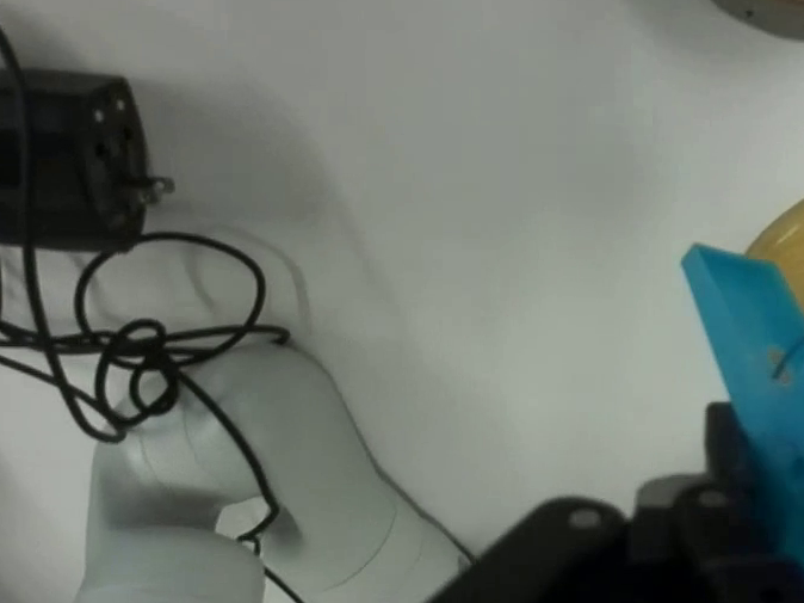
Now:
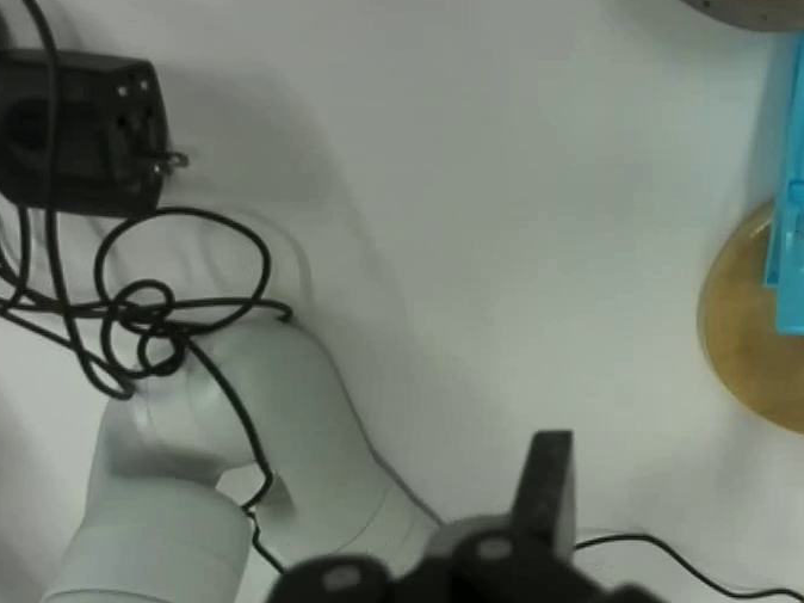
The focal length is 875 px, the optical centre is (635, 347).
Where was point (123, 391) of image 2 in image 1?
[115, 433]
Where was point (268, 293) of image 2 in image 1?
[264, 316]
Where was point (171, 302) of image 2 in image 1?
[162, 336]
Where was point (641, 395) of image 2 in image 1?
[658, 404]
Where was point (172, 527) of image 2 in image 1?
[181, 578]
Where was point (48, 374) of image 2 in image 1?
[27, 405]
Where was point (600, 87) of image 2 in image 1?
[619, 94]
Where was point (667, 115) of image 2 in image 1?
[690, 121]
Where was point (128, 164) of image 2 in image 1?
[109, 195]
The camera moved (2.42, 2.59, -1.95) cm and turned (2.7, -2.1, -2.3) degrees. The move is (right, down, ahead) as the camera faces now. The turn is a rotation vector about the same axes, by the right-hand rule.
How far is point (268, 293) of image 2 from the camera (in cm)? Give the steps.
Match in image 1: (264, 316)
Lens distortion: small
With the camera's turn undone = (264, 316) rotated by (-2.7, 2.1, 2.3) degrees = (302, 343)
Parallax in y = 343 - 293 = 50 px
Pixels from centre = 343 - 347 = -4 px
Depth = (focal length · move down - pixels from centre · move ahead) / parallax = (875 · 2.59 - (-4) · (-1.95)) / 50 = (2266.25 - 7.8) / 50 = 2258.45 / 50 = 45.2 cm
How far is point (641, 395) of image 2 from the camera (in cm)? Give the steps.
Match in image 1: (658, 404)
Lens distortion: small
With the camera's turn undone = (658, 404) rotated by (-2.7, 2.1, 2.3) degrees = (687, 447)
Parallax in y = 447 - 395 = 52 px
Pixels from centre = 447 - 347 = 100 px
Depth = (focal length · move down - pixels from centre · move ahead) / parallax = (875 · 2.59 - 100 · (-1.95)) / 52 = (2266.25 - (-195)) / 52 = 2461.25 / 52 = 47.3 cm
